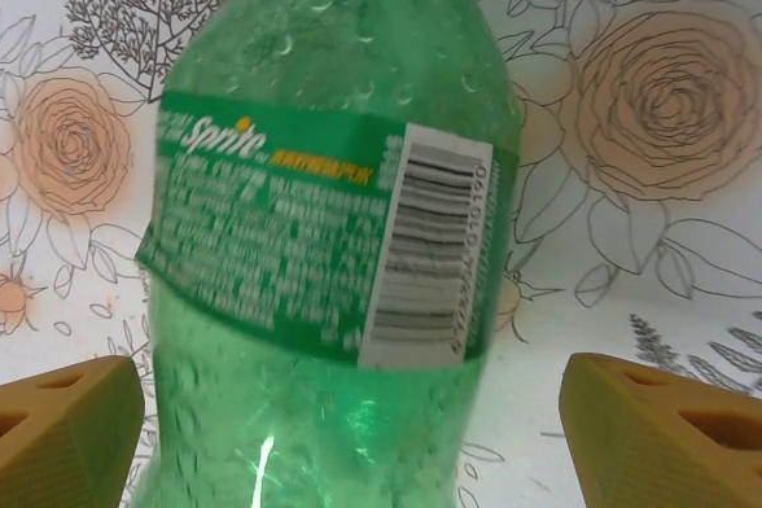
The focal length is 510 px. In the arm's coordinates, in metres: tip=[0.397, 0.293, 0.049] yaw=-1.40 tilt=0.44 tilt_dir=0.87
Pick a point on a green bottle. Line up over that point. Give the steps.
Green bottle: at (323, 249)
Spot straight below the gripper: (389, 321)
Gap right in the image ≈ 0.005 m (measured in the arm's xy plane; from this camera angle, the point appears left of the landing spot)
Gap up in the image ≈ 0.032 m
Image right, in the arm's axes = (cos(yaw), sin(yaw)) = (cos(-1.40), sin(-1.40)) = (0.170, -0.985)
Image up, in the arm's axes = (-sin(yaw), cos(yaw)) = (0.985, 0.170)
Move = gap right · image right + gap up · image up = 0.005 · (0.170, -0.985) + 0.032 · (0.985, 0.170) = (0.032, 0.001) m
Target = tip + move = (0.397, 0.293) + (0.032, 0.001) = (0.429, 0.294) m
Length of the move = √(0.032² + 0.001²) = 0.032 m
Lined up already (within 0.02 m)? 0.032 ≥ 0.02, so no
